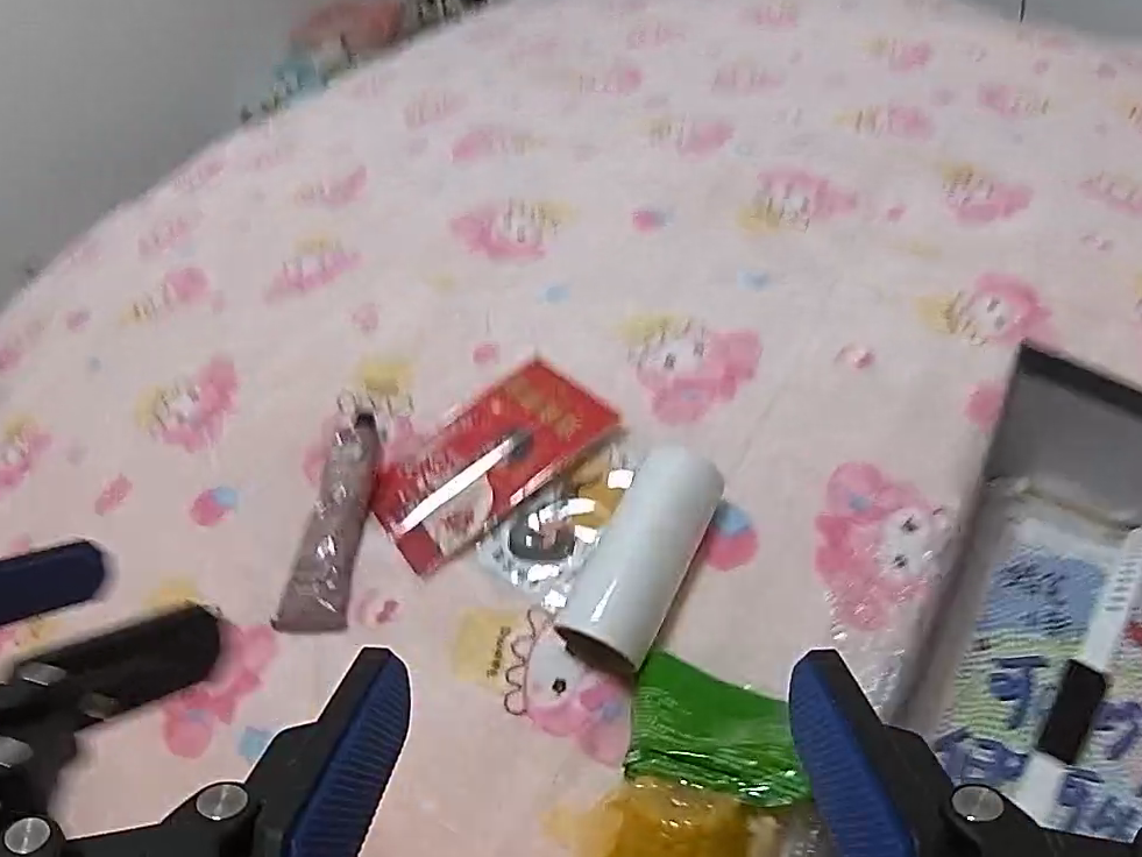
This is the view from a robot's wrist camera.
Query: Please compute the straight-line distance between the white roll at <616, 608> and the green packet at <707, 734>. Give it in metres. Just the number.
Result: 0.068
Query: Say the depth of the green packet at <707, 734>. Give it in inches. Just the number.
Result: 10.2
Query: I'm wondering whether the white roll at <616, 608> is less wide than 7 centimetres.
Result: Yep
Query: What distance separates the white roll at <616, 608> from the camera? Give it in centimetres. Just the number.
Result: 30.0
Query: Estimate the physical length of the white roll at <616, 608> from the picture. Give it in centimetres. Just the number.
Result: 10.9
